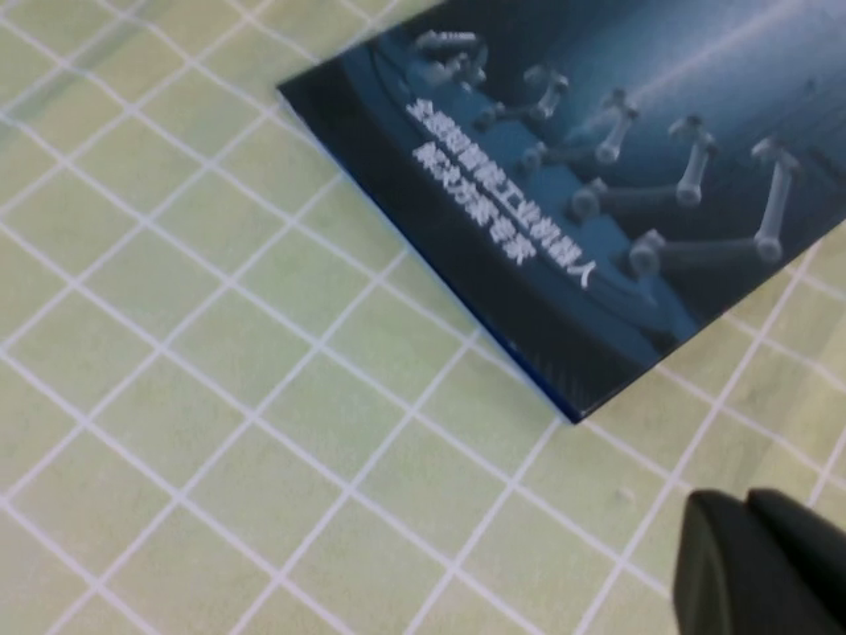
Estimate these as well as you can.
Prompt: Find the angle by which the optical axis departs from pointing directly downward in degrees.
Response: 27

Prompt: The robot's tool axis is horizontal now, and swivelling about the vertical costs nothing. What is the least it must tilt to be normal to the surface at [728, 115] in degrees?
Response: 89

